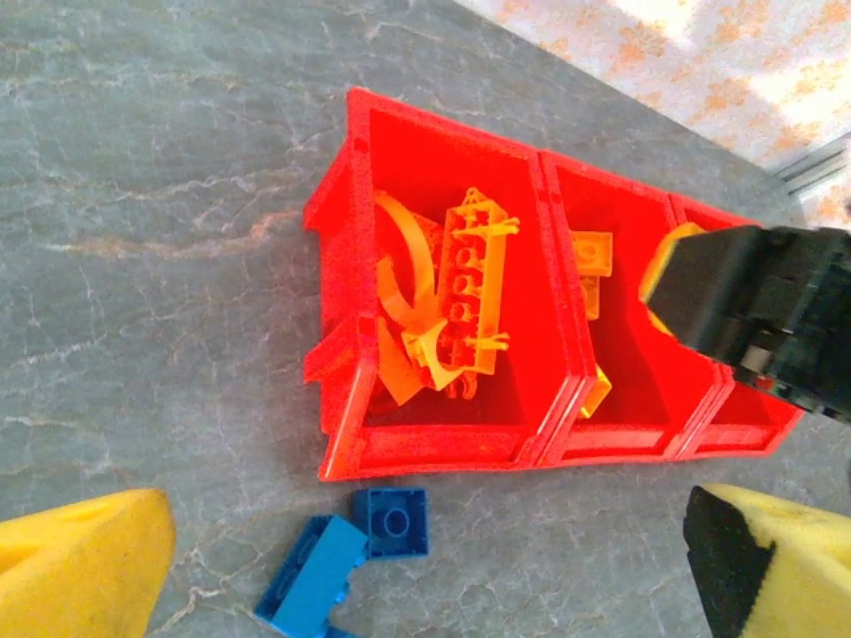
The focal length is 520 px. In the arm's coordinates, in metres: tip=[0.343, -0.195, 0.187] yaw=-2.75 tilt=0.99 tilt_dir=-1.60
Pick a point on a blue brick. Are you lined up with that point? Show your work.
Blue brick: pixel (391, 515)
Spot straight below the gripper: (223, 536)
Gap right in the image ≈ 0.076 m
Gap up in the image ≈ 0.010 m
Image right, in the arm's axes = (cos(yaw), sin(yaw)) = (cos(-2.75), sin(-2.75)) = (-0.924, -0.382)
Image up, in the arm's axes = (-sin(yaw), cos(yaw)) = (0.382, -0.924)
Move = gap right × image right + gap up × image up = 0.076 × (-0.924, -0.382) + 0.010 × (0.382, -0.924) = (-0.066, -0.038) m
New position = tip + move = (0.343, -0.195) + (-0.066, -0.038) = (0.277, -0.233) m
Length of the move = √((-0.066)² + (-0.038)²) = 0.076 m
Lined up (within 0.02 m)? 0.076 ≥ 0.02, so no
